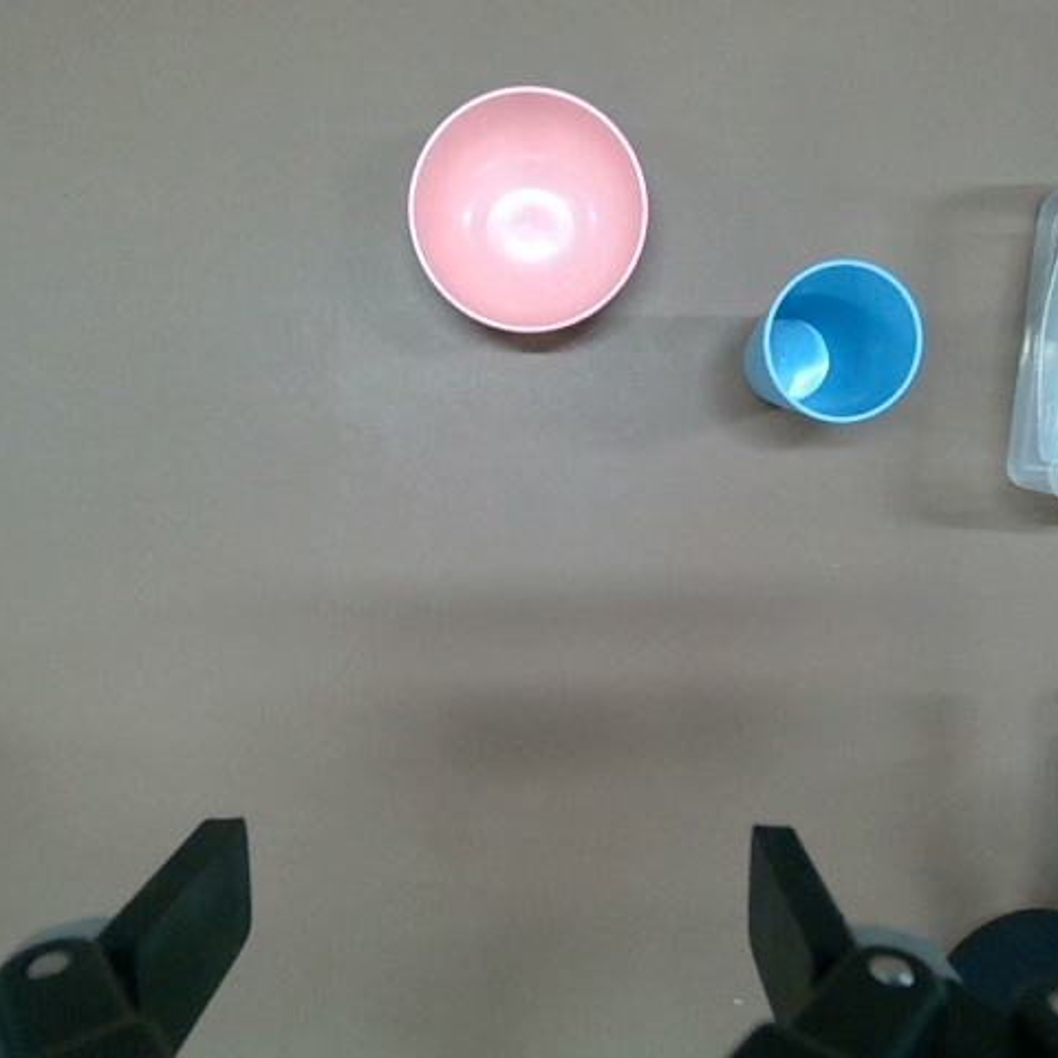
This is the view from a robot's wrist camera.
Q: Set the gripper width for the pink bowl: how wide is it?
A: about 14 cm
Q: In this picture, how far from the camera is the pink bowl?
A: about 51 cm
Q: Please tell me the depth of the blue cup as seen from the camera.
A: about 53 cm
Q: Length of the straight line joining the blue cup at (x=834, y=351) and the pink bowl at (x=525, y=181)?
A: about 22 cm
